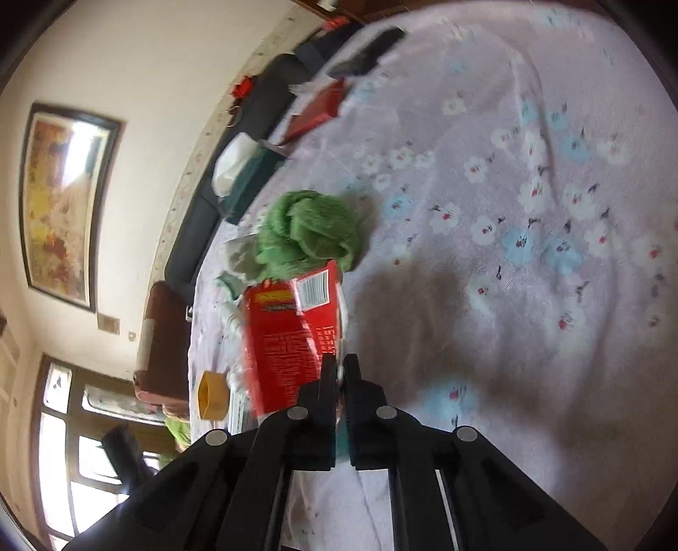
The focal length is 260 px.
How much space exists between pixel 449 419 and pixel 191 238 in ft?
5.789

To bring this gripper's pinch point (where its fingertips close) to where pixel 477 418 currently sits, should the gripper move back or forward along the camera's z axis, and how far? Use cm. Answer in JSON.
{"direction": "back", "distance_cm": 3.6}

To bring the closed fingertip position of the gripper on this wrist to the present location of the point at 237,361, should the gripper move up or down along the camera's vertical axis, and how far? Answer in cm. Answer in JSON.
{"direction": "down", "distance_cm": 5.0}

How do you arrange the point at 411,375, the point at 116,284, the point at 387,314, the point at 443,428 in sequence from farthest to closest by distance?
1. the point at 116,284
2. the point at 387,314
3. the point at 411,375
4. the point at 443,428

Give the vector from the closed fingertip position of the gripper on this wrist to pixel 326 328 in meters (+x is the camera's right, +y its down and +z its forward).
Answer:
(-0.005, -0.019, 0.005)

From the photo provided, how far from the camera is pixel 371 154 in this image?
0.681ft

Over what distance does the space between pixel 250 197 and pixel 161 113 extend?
1452 millimetres

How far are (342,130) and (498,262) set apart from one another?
0.814 ft

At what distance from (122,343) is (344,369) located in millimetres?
3328

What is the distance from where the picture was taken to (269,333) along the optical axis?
5.66 inches

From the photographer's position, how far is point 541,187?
3.54 inches

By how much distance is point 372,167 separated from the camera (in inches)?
7.92

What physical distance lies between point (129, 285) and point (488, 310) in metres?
2.566

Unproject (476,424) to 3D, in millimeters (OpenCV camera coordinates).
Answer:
(63, 57, 92)

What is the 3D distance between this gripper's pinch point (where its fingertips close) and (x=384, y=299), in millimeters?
52

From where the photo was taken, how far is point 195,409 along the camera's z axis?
0.439 m

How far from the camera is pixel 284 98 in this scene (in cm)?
103.2

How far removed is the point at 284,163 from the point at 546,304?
370 millimetres

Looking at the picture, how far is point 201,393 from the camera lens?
1.115 feet

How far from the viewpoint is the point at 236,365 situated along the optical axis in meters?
0.311

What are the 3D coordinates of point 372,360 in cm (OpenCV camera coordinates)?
(2.3, 4.0, 15.0)

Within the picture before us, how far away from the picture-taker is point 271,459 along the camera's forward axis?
0.058m

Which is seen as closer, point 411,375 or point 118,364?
point 411,375

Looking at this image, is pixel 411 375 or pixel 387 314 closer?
pixel 411 375

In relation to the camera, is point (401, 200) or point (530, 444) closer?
point (530, 444)

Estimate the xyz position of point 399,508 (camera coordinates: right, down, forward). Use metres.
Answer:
(0.015, 0.050, 0.044)

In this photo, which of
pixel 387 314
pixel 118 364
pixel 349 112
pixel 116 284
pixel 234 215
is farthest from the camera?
pixel 118 364
